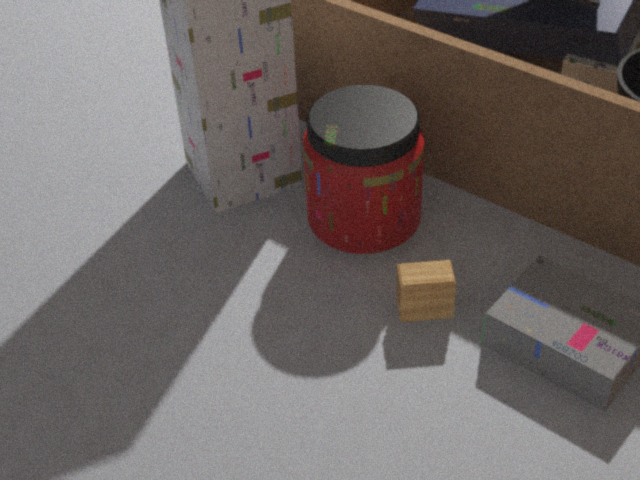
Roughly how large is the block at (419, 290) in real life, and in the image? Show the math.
True span ~ 3.7 cm
Edges: (396, 293), (455, 288)
Span in pixels = sqrt((455 - 396)**2 + (293 - 288)**2) = 59 px
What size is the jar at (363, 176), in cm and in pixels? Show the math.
True span ~ 11.6 cm
Edges: (363, 85), (363, 253)
Span in pixels = 253 - 85 = 168 px
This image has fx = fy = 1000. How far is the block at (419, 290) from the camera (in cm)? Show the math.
Distance from the camera = focal length * true span / span in pixels = 1000 * 3.7 / 59 = 62.7 cm
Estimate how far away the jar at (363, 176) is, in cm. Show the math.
Distance from the camera = focal length * true span / span in pixels = 1000 * 11.6 / 168 = 69.0 cm
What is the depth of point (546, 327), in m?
0.605
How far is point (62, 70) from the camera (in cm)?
88.7
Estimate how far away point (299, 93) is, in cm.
80.0
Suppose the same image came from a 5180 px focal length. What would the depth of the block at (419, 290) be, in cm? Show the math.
Distance from the camera = focal length * true span / span in pixels = 5180 * 3.7 / 59 = 324.8 cm
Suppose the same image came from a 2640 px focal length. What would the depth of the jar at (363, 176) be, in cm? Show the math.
Distance from the camera = focal length * true span / span in pixels = 2640 * 11.6 / 168 = 182.3 cm
